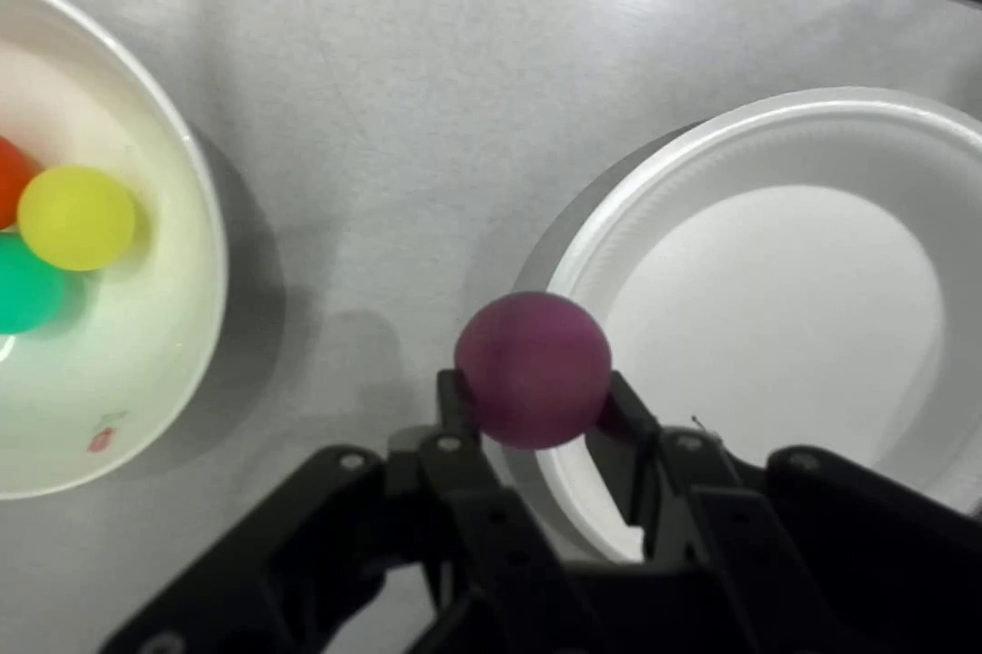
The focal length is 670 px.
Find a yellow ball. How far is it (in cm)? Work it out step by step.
Location: (75, 217)
Endpoints: (52, 266), (104, 171)
Span in the image = √((104 - 52)² + (266 - 171)²) = 108 px
Physical span ≈ 4.0 cm
Depth = focal length × physical span / span in the image = 670 × 4.0 / 108 = 24.8 cm
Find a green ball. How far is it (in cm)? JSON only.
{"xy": [5, 283], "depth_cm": 24.7}
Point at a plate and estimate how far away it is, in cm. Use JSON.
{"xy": [783, 319], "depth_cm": 30.0}
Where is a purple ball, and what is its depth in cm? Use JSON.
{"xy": [534, 368], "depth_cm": 15.9}
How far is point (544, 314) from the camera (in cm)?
16.6
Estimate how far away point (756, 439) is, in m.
0.317
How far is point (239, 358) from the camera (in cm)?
30.4
